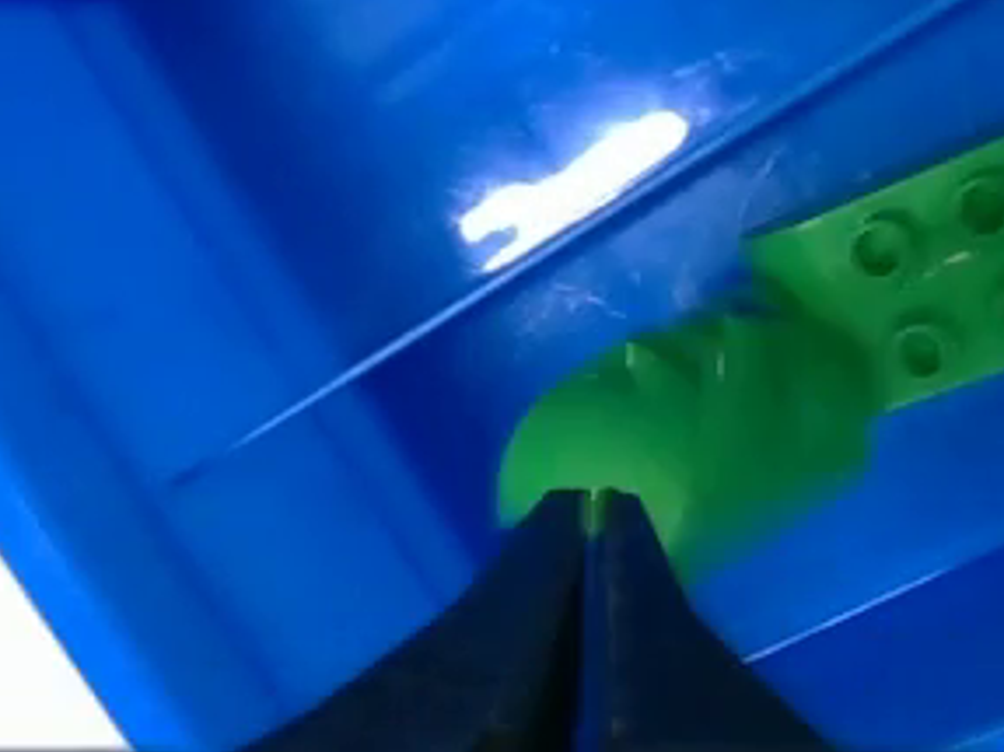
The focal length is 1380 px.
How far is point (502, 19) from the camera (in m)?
0.225
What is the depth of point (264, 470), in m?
0.215
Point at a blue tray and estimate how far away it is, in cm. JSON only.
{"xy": [166, 99], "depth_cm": 24.1}
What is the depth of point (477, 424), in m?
0.245
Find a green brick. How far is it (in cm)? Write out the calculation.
Location: (942, 271)
Endpoints: (883, 189), (963, 384)
Span in pixels = √((963 − 883)² + (384 − 189)²) = 211 px
True span ≈ 3.0 cm
Distance from the camera = focal length × true span ÷ span in pixels = 1380 × 3.0 ÷ 211 = 19.6 cm
